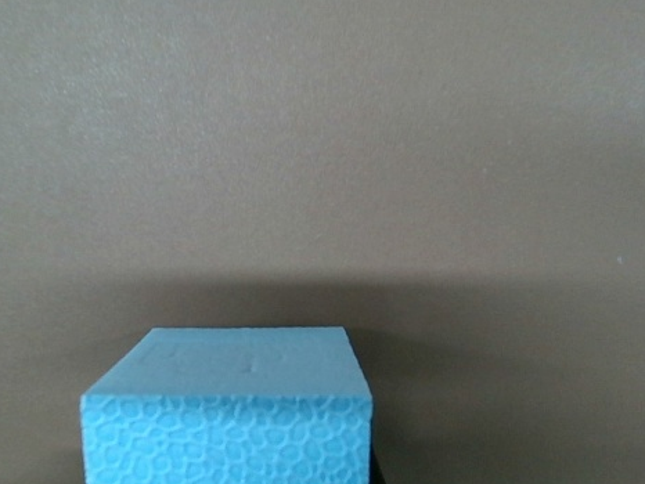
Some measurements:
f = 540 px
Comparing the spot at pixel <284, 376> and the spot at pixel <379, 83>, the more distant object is the spot at pixel <379, 83>.
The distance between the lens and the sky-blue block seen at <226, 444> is 0.104 meters.
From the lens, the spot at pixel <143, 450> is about 0.102 meters away.
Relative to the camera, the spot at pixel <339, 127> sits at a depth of 0.157 meters.
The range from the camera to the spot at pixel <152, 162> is 0.151 meters.
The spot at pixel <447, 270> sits 0.167 meters from the camera.
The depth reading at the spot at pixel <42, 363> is 0.152 meters.
